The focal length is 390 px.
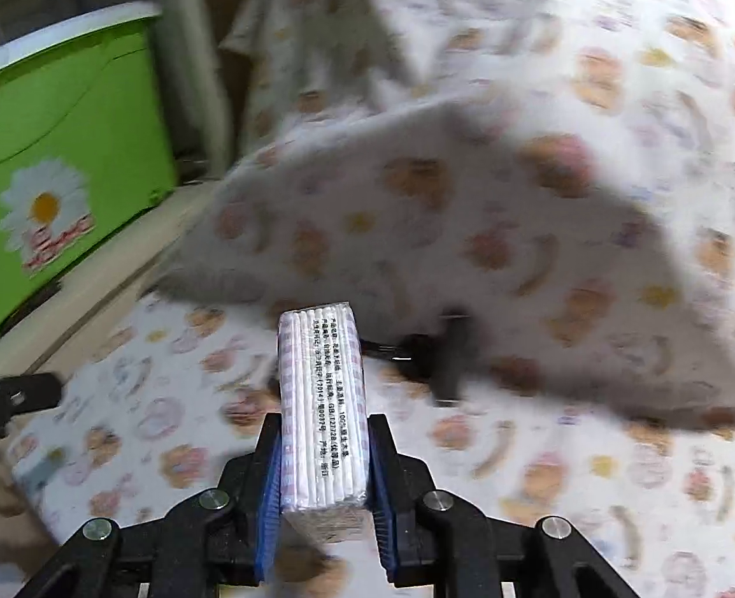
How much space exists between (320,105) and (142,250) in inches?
10.14

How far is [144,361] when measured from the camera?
270 mm

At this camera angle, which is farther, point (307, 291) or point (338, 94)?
point (338, 94)

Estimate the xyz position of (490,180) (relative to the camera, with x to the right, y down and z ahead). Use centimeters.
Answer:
(5.8, -5.5, 17.1)

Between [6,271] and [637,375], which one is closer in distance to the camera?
[637,375]

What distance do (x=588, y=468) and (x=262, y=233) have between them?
0.808 feet

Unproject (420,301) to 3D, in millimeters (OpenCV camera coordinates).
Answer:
(32, 1, 235)

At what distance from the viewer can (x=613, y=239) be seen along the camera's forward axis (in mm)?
155

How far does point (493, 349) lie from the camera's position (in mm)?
230

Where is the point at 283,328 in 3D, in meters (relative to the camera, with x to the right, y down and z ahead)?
(-0.029, 0.010, 0.133)

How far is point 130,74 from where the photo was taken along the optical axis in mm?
345

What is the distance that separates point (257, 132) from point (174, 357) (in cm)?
26.4

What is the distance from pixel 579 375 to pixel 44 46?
1.727ft

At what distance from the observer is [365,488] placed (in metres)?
0.096

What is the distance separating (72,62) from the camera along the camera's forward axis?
26.6cm

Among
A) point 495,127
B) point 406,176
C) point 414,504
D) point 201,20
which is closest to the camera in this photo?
point 414,504

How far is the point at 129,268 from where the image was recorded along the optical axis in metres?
0.381

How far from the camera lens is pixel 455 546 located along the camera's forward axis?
5.9 centimetres

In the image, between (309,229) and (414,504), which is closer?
(414,504)

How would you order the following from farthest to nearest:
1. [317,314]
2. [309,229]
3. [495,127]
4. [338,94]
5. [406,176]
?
[338,94], [309,229], [406,176], [495,127], [317,314]

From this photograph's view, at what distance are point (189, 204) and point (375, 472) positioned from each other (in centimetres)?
45.6

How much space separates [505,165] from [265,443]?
149 mm

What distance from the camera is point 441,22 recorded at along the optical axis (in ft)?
0.744
